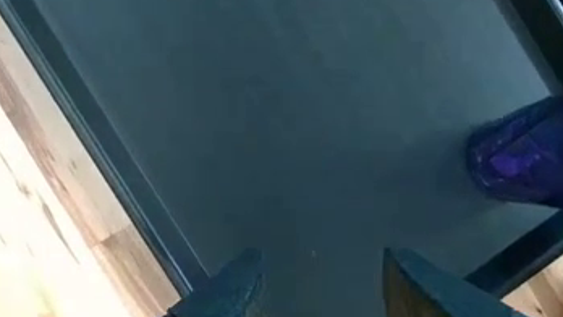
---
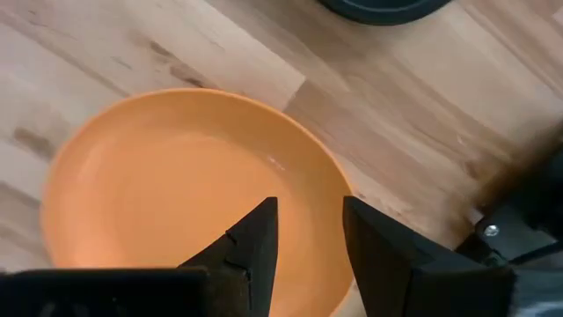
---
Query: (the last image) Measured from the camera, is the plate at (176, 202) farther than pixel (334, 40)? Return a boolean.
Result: True
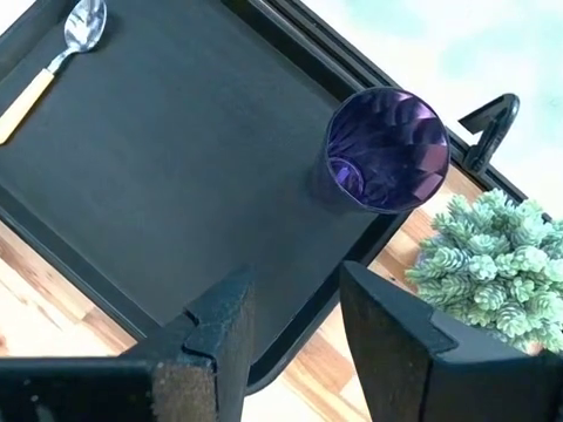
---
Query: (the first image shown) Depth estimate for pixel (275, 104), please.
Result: 39.4 centimeters
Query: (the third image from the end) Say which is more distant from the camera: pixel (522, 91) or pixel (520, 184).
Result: Pixel (522, 91)
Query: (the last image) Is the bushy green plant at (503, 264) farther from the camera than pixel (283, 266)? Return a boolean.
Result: False
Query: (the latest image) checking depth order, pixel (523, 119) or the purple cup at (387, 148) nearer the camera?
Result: The purple cup at (387, 148)
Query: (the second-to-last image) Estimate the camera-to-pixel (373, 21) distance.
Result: 18.1 centimeters
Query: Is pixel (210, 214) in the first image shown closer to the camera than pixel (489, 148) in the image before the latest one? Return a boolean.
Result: False
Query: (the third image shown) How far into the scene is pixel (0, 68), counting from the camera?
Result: 40.0 centimeters
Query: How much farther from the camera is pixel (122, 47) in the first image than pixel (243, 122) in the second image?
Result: 16.4 centimeters
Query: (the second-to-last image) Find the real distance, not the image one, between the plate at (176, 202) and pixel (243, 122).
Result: 10.0 centimeters
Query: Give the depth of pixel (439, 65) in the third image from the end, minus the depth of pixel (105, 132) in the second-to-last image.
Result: 20.0 centimeters
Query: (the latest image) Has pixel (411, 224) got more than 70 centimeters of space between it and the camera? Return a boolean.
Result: False
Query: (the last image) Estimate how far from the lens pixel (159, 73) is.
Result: 42.3 centimeters
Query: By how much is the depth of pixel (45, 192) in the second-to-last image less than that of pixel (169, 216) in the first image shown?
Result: 16.1 centimeters
